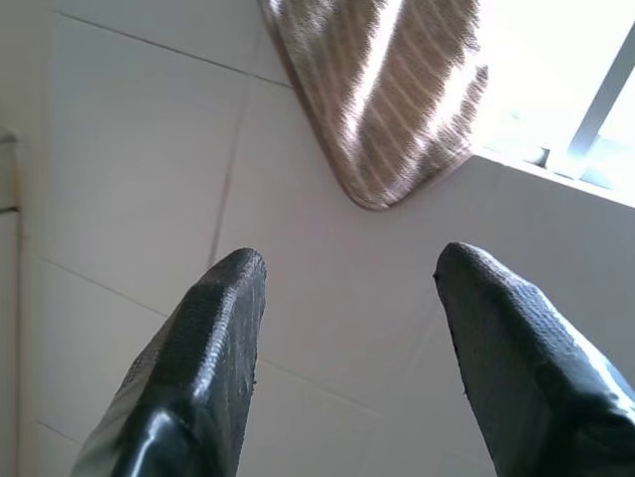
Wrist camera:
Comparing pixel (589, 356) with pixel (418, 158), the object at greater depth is pixel (418, 158).
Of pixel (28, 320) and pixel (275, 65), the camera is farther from pixel (28, 320).
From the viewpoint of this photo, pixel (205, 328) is 0.064 m away.
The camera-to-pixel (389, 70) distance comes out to 0.321 m.
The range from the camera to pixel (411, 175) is 0.319 m.
